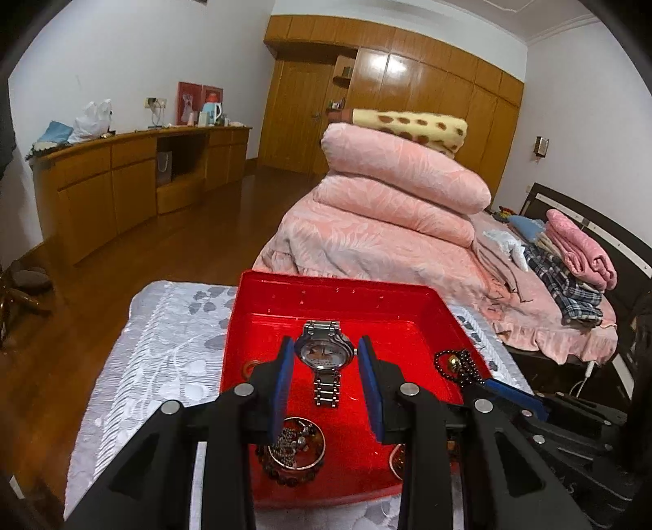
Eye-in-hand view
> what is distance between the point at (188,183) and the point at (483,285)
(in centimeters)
194.8 centimeters
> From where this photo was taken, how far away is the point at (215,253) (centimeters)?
130.7 centimeters
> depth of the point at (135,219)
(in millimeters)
1229 millimeters
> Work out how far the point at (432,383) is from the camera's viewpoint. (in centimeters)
26.6 centimeters
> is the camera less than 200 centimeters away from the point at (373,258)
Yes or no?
yes
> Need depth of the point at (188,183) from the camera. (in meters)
1.598 meters
